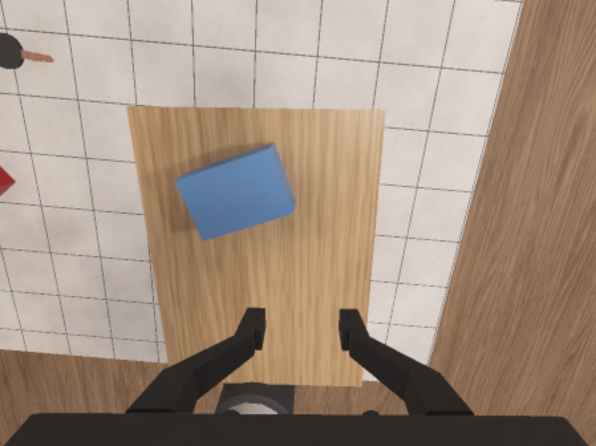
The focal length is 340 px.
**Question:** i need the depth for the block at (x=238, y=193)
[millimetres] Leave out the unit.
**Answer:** 272

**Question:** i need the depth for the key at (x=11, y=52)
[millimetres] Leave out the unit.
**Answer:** 272

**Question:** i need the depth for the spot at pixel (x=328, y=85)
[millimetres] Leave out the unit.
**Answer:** 271

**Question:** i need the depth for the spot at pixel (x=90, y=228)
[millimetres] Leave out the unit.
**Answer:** 330

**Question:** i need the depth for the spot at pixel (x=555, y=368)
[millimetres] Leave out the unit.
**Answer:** 1130

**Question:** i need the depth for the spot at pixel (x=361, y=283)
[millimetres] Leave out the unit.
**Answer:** 335

